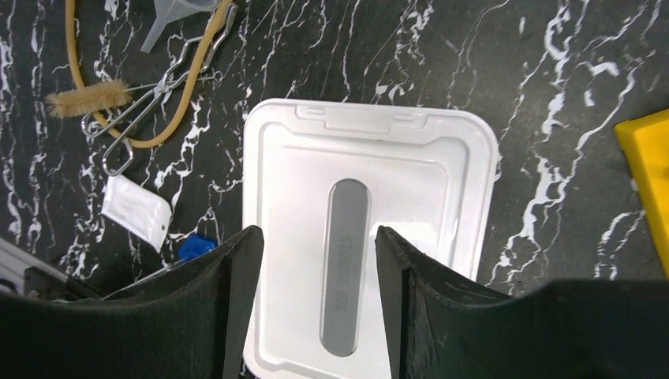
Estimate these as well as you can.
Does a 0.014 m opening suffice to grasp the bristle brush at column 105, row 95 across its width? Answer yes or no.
no
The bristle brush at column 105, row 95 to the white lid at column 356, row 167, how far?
about 0.274 m
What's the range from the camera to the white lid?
about 0.285 m
